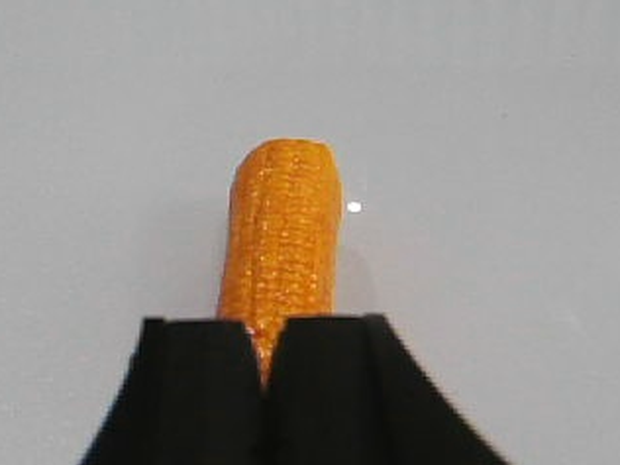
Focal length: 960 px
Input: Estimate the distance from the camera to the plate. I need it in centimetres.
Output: I don't see any plate in this image.
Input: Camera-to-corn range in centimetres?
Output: 34.3 centimeters
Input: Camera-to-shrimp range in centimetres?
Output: The camera can't see the shrimp from here.
